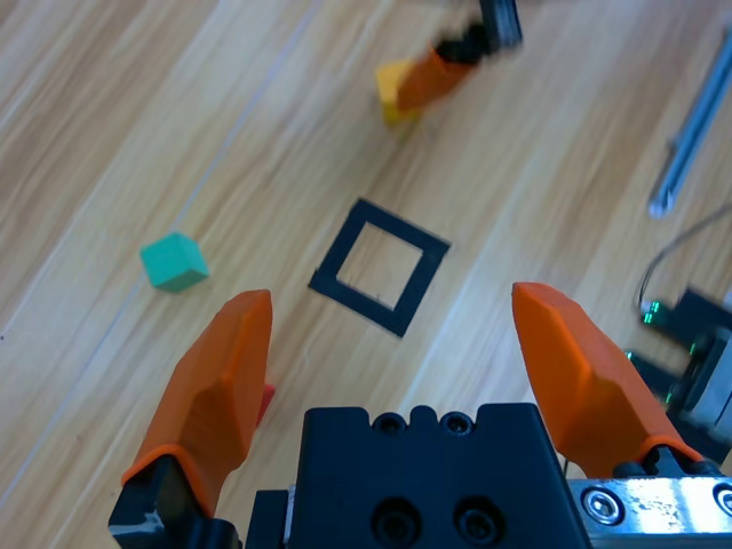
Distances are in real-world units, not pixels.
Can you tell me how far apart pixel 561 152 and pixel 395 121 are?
0.165 meters

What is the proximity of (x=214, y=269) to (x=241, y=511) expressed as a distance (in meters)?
0.226

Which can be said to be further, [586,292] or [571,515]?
[586,292]

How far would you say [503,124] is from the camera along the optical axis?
44.6 cm

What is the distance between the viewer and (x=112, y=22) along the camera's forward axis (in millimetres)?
512

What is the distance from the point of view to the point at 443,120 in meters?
0.453

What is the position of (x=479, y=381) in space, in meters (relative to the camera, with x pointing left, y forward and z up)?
(-0.103, 0.403, -0.093)

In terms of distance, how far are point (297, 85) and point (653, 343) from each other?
427 millimetres

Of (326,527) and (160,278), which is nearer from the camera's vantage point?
(326,527)

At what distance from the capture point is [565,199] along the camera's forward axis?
426mm

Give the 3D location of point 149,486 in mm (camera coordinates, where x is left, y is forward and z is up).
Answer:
(36, 74, -34)

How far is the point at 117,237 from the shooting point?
1.514 feet

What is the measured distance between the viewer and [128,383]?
43.2 centimetres

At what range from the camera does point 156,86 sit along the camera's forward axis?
49.1cm

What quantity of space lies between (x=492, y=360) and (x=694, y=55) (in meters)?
0.366

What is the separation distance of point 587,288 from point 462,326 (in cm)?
11.9

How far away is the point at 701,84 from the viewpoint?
0.435m

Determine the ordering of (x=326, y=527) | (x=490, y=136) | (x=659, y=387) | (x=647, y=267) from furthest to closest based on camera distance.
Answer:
(x=490, y=136) → (x=647, y=267) → (x=659, y=387) → (x=326, y=527)

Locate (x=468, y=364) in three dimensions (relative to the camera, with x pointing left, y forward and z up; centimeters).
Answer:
(-9.3, 40.6, -7.8)

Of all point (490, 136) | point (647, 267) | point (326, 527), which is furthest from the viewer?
point (490, 136)

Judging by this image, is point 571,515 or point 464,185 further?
point 464,185

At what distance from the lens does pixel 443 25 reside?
474 mm

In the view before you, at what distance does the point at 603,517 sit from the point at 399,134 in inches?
16.81
